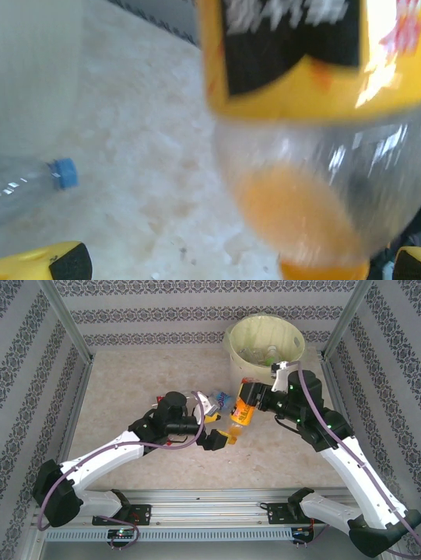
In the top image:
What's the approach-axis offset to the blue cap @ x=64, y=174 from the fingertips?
19.4 cm
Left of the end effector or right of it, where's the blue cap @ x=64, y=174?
Left
